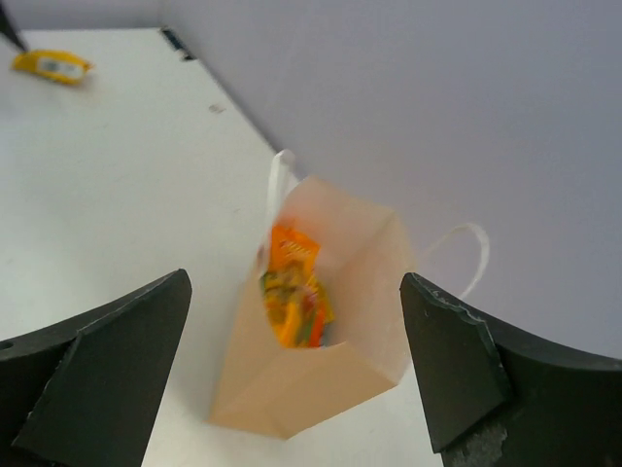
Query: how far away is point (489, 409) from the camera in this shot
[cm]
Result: About 7.9 cm.
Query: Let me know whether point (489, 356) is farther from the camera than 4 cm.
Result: Yes.
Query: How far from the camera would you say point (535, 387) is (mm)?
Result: About 63 mm.
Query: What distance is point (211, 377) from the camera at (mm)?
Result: About 510 mm.
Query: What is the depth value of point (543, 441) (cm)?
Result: About 6.5 cm.
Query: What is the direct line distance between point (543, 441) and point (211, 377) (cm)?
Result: About 50.2 cm.
